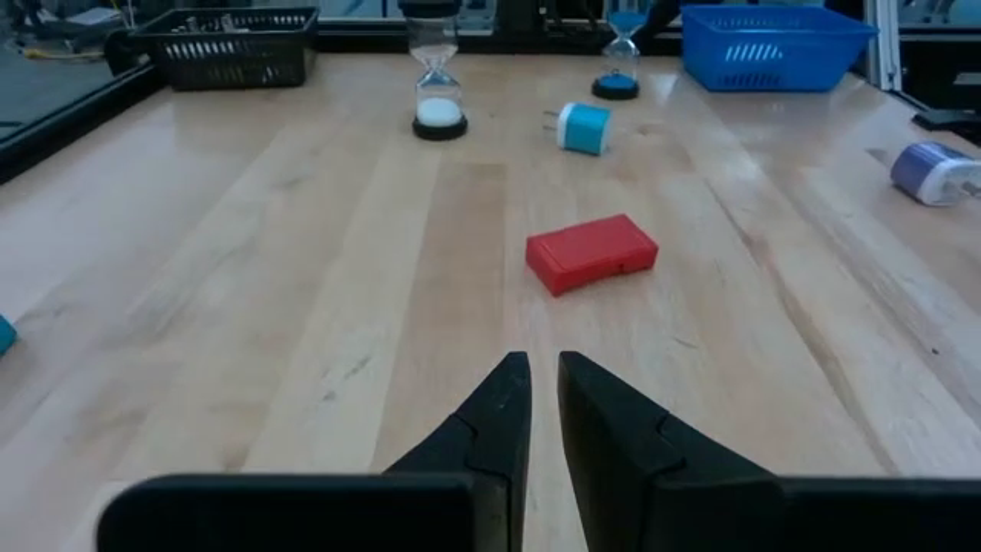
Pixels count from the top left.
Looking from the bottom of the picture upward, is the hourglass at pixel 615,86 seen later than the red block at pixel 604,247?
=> yes
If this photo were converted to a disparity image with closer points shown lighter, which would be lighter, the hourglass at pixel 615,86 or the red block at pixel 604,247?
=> the red block
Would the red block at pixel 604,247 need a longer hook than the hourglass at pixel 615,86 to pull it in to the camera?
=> no
